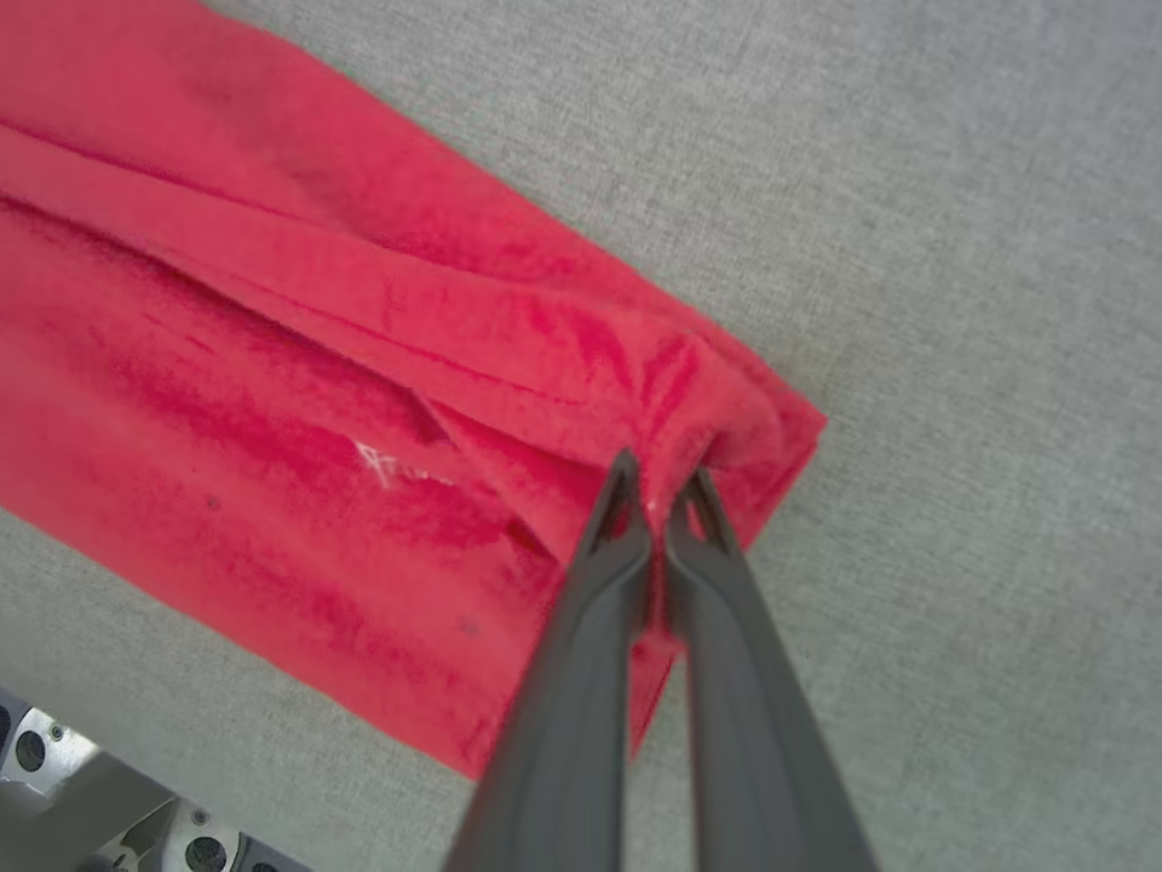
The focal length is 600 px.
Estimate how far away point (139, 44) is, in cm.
14.5
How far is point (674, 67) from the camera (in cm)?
14.4
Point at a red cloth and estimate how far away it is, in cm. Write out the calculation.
Position in the image: (260, 353)
Endpoints: (130, 579), (409, 121)
Size in the image = sqrt((409 - 130)**2 + (579 - 121)**2) = 536 px
Physical size ~ 14.1 cm
Distance = focal length * physical size / size in the image = 600 * 14.1 / 536 = 15.8 cm
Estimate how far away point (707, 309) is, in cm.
14.4
